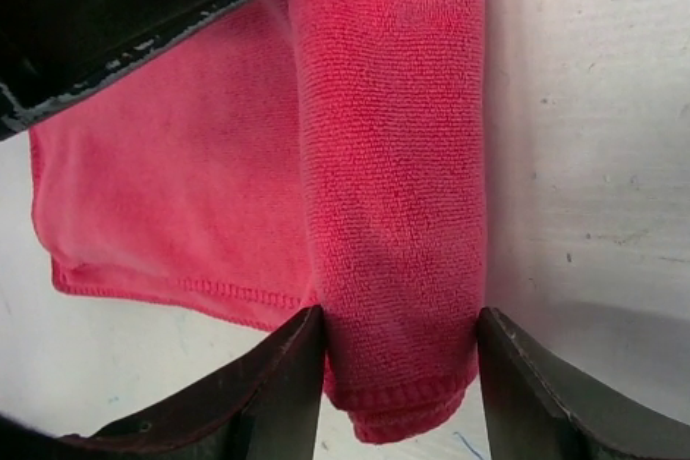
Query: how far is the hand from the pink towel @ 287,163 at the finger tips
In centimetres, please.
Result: 7.5
